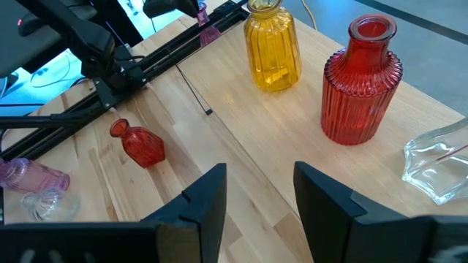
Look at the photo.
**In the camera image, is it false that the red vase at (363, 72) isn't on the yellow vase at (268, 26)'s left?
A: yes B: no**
B

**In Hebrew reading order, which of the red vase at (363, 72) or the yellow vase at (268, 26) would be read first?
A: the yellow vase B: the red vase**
B

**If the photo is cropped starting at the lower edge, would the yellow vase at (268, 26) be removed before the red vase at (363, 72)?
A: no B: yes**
A

